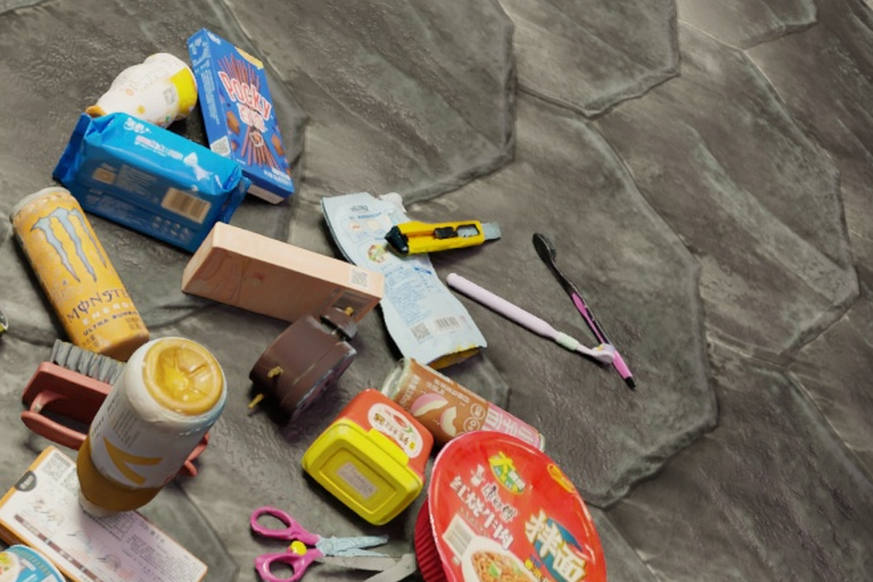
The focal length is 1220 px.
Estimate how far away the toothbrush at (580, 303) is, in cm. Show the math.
Opposite edges: (534, 233), (633, 389)
Physical size across the line of sight ≈ 19.0 cm
Apparent size = √((633 − 534)² + (389 − 233)²) = 185 px
Distance = focal length × physical size ÷ apparent size = 1220 × 19.0 ÷ 185 = 125.3 cm
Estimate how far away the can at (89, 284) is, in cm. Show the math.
Opposite edges: (33, 193), (122, 360)
Physical size across the line of sight ≈ 15.3 cm
Apparent size = √((122 − 33)² + (360 − 193)²) = 189 px
Distance = focal length × physical size ÷ apparent size = 1220 × 15.3 ÷ 189 = 98.8 cm
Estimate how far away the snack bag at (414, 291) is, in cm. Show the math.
Opposite edges: (347, 194), (451, 365)
Physical size across the line of sight ≈ 18.8 cm
Apparent size = √((451 − 347)² + (365 − 194)²) = 200 px
Distance = focal length × physical size ÷ apparent size = 1220 × 18.8 ÷ 200 = 114.7 cm
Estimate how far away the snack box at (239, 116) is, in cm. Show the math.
Opposite edges: (217, 35), (258, 198)
Physical size across the line of sight ≈ 15.7 cm
Apparent size = √((258 − 217)² + (198 − 35)²) = 168 px
Distance = focal length × physical size ÷ apparent size = 1220 × 15.7 ÷ 168 = 114.0 cm
